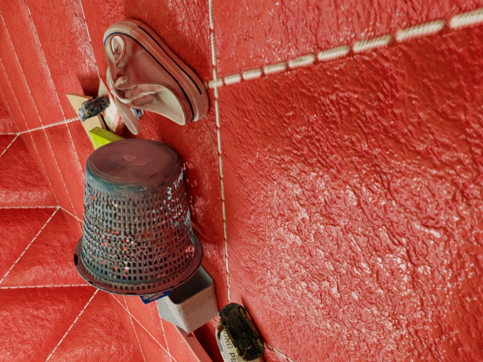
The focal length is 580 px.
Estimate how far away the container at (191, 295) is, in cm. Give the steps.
Endpoints: (161, 318), (210, 276)
Physical span ≈ 12.8 cm
Span in the image = √((210 - 161)² + (318 - 276)²) = 65 px
Depth = focal length · physical span / span in the image = 580 · 12.8 / 65 = 114.2 cm
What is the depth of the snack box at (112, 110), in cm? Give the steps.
Endpoints: (99, 77), (123, 132)
Physical span ≈ 11.5 cm
Span in the image = √((123 - 99)² + (132 - 77)²) = 60 px
Depth = focal length · physical span / span in the image = 580 · 11.5 / 60 = 111.2 cm
